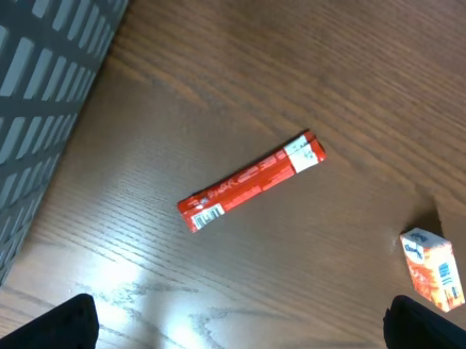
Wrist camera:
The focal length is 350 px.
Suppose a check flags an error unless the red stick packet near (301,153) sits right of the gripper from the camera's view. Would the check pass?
yes
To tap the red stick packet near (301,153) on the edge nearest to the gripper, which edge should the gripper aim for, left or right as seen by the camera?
left
